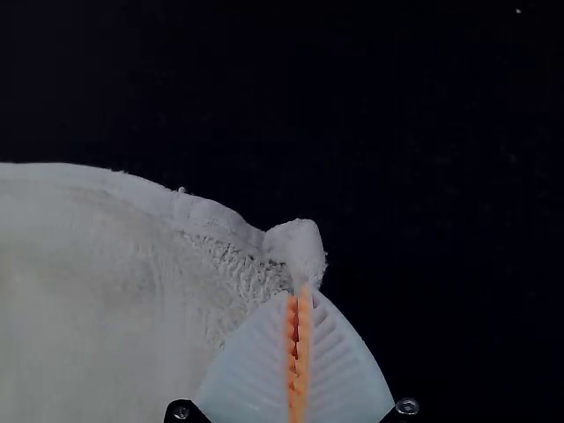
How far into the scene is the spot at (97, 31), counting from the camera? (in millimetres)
320 mm
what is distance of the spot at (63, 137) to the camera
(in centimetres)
28.9 cm
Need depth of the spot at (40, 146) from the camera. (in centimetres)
29.6 cm
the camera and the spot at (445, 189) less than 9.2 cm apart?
no
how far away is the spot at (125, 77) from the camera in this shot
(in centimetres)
28.4 cm
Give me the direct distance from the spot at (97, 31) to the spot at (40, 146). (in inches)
3.9 in
